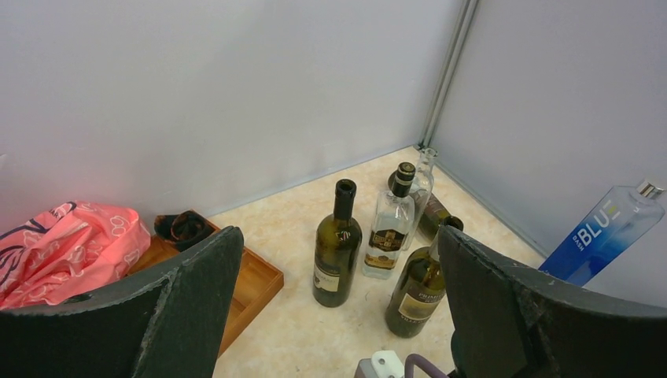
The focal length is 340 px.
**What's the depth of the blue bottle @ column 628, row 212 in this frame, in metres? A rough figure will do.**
0.54 metres

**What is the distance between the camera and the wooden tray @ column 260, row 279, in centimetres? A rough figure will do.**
67 centimetres

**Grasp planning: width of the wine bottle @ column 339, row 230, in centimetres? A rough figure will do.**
7 centimetres

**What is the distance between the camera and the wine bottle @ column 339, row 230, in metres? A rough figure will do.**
0.52 metres

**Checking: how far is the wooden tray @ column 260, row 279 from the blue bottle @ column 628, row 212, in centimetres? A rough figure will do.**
65 centimetres

